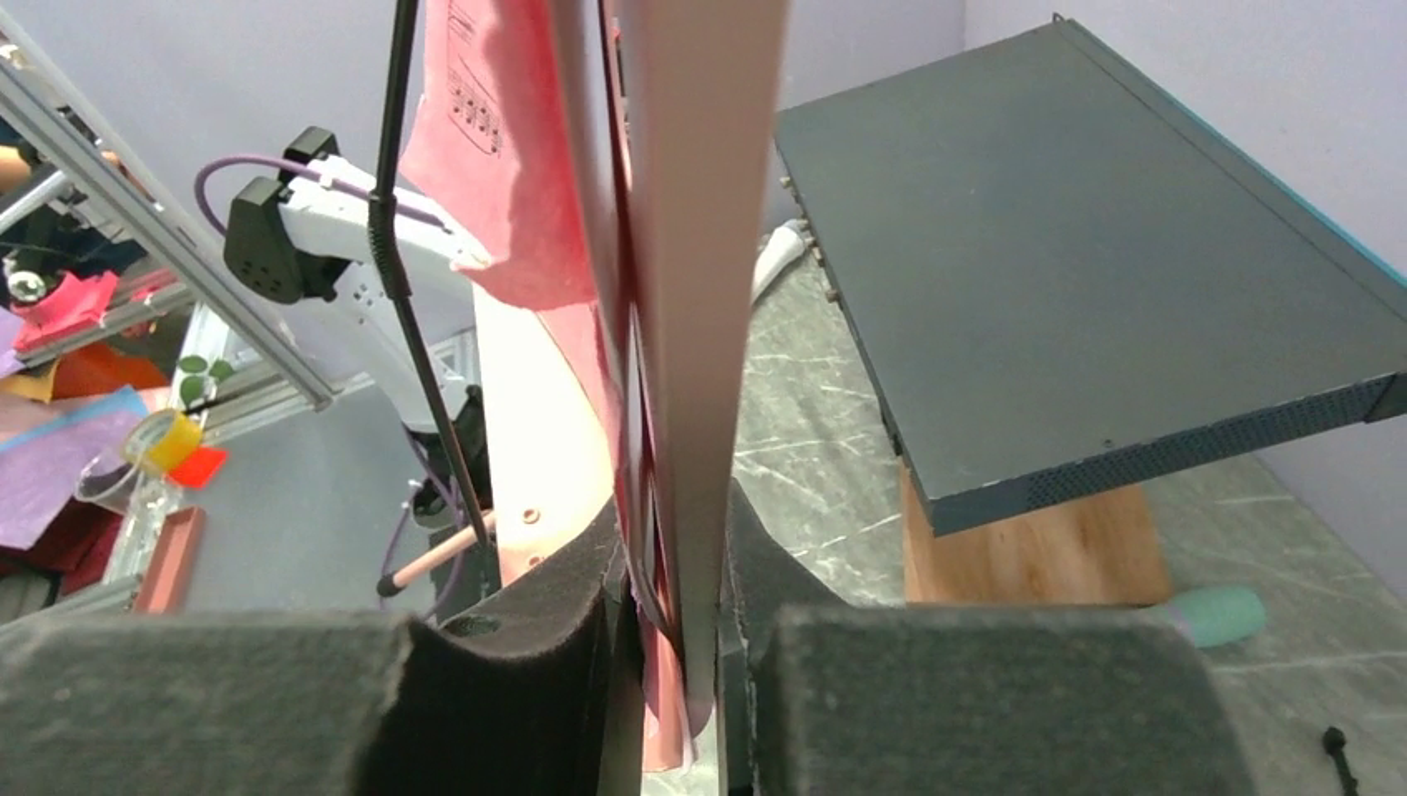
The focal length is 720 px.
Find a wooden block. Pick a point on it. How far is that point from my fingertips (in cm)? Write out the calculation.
Where the fingertips would meet: at (688, 485), depth ≈ 14.9 cm
Wooden block: at (1072, 554), depth ≈ 65.1 cm
Forward = object depth - fingertip depth = 65.1 - 14.9 = 50.2 cm
Right of the fingertips ≈ 32.9 cm
Down from the fingertips ≈ 12.7 cm
Distance = √(forward² + right² + down²) = √(50.2² + 32.9² + 12.7²) = 61.3 cm
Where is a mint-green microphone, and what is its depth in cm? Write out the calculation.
Position in the image: (1213, 614)
Edges: (1197, 589), (1210, 647)
Apparent size = √((1210 - 1197)² + (647 - 589)²) = 59 px
Real size ≈ 4.5 cm
Distance = focal length · real size / apparent size = 720 · 4.5 / 59 = 54.9 cm
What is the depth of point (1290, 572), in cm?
61.1
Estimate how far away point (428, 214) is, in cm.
52.7
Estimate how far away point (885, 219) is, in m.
0.539
